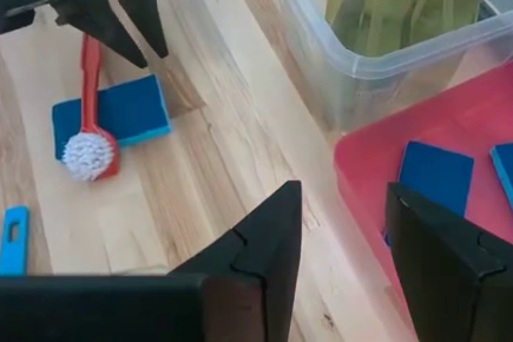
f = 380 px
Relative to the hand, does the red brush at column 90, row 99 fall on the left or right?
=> Left.
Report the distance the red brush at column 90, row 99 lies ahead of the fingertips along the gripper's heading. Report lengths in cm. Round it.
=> Around 27 centimeters.
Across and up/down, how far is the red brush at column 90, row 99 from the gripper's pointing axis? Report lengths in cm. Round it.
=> 23 centimeters left, 5 centimeters down.
